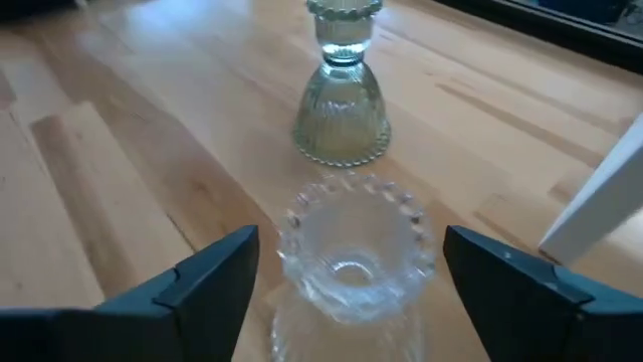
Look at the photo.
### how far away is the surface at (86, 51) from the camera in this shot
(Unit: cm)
31.4

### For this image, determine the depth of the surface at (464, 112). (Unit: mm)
247

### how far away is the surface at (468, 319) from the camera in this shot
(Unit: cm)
14.8

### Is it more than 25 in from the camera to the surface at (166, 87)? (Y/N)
N

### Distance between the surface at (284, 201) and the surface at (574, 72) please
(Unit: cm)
27.5

